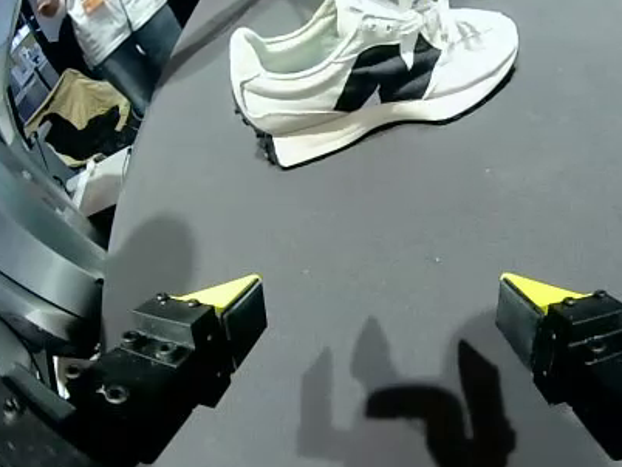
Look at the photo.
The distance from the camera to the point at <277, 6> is 518 millimetres.
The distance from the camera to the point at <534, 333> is 78 millimetres.
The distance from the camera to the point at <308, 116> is 264 millimetres.
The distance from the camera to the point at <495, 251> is 207 millimetres.
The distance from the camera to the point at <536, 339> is 77 millimetres.
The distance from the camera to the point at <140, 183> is 387 millimetres.
